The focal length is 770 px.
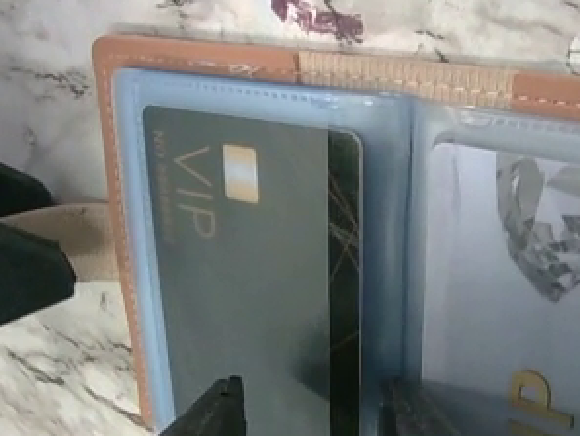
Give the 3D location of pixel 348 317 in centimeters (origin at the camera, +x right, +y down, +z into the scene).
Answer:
(1.2, 2.0, 14.9)

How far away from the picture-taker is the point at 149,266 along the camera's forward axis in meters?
0.18

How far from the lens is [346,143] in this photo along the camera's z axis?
14.0cm

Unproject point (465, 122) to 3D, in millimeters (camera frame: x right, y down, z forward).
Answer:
(30, -16, 130)

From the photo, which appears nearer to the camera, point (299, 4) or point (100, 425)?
point (299, 4)

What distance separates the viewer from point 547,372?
0.13 meters

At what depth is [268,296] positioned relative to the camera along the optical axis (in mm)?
160

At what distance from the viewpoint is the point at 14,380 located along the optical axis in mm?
266

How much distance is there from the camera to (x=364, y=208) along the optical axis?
0.463ft

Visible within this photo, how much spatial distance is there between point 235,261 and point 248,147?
0.083 ft

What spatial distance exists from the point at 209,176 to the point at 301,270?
0.092 ft

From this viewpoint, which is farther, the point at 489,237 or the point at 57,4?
the point at 57,4

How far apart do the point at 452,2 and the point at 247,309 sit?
7.5cm

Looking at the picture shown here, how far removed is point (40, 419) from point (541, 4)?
21.6 cm

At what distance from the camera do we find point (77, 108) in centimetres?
20.1

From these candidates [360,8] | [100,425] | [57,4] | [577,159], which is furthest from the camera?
[100,425]

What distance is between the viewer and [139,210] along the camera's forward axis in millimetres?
179

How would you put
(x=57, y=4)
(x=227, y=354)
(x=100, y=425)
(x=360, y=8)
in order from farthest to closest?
(x=100, y=425) > (x=57, y=4) > (x=227, y=354) > (x=360, y=8)

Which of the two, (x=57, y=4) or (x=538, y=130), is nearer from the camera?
(x=538, y=130)

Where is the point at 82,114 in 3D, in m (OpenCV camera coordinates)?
(-0.052, -0.025, 0.200)

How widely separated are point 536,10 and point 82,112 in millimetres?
120

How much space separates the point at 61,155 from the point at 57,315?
0.175 ft

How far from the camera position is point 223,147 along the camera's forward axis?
157 mm
